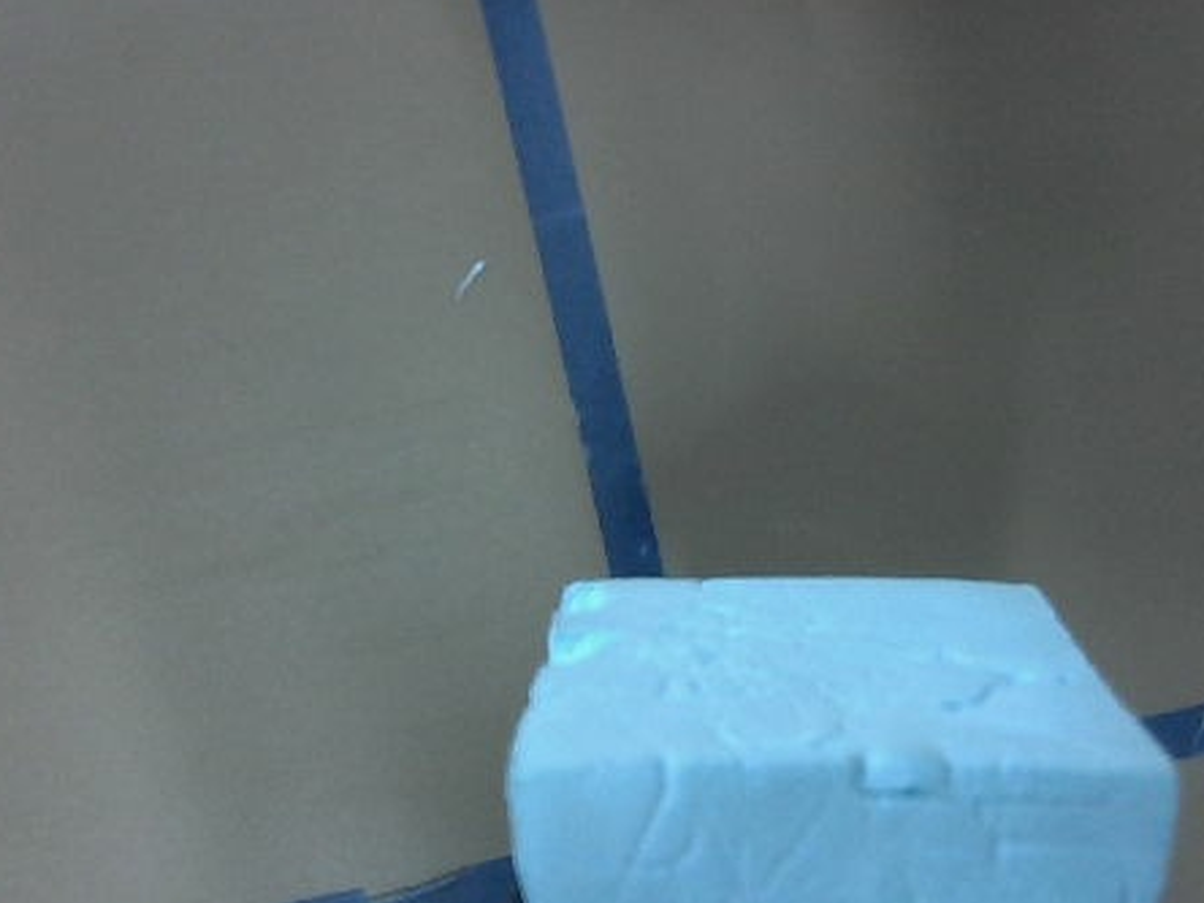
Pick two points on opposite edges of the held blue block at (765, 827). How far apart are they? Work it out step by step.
Physical size ≈ 5.8 cm
Endpoints: (511, 827), (1175, 827)
Size in the image = 1175 − 511 = 664 px
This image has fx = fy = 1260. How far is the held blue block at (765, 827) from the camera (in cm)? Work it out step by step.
Distance = focal length × physical size ÷ size in the image = 1260 × 5.8 ÷ 664 = 11.0 cm
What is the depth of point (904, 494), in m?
0.24
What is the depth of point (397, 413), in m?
0.23
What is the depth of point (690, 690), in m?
0.12
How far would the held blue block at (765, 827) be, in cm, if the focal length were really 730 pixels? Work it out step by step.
Distance = focal length × physical size ÷ size in the image = 730 × 5.8 ÷ 664 = 6.4 cm
